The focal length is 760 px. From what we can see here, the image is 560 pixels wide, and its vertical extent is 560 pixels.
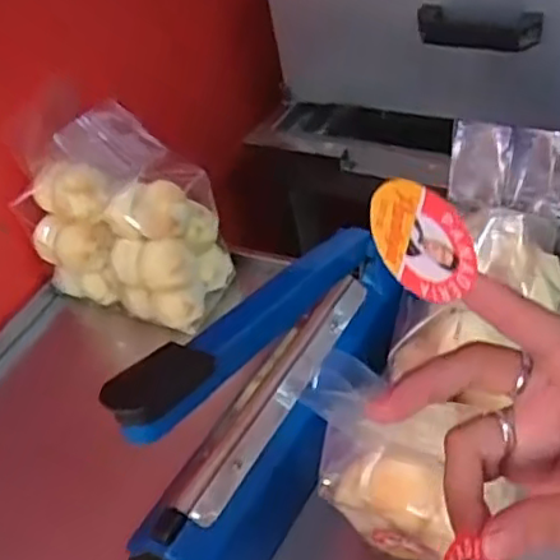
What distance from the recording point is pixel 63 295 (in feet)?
2.757

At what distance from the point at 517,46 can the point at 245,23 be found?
448mm

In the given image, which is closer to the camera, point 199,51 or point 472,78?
point 472,78

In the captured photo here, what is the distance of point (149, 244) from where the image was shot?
701mm

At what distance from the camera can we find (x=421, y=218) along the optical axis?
0.240m

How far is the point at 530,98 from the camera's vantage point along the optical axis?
845 mm

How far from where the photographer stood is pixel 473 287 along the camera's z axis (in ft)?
0.784

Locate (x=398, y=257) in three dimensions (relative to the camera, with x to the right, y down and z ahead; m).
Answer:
(0.041, -0.008, 0.258)

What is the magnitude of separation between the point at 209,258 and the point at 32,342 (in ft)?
0.686

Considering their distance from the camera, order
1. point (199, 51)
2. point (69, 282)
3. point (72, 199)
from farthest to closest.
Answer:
point (199, 51)
point (69, 282)
point (72, 199)

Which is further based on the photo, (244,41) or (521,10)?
(244,41)

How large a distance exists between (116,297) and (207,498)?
32.1cm

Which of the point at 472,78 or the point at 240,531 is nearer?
the point at 240,531

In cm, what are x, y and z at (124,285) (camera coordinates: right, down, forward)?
(-14.8, 0.5, 75.0)

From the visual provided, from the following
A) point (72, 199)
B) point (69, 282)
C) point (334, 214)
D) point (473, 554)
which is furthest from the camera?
point (334, 214)

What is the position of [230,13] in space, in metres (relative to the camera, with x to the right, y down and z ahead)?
(-0.072, -0.393, 1.136)

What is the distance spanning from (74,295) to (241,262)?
0.176m

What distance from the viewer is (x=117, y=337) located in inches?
32.16

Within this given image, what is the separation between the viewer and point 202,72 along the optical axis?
120.7cm

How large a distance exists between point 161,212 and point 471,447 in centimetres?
46.9

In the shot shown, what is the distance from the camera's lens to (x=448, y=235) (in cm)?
23.4

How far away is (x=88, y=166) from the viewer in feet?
2.368

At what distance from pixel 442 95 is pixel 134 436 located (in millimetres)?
615
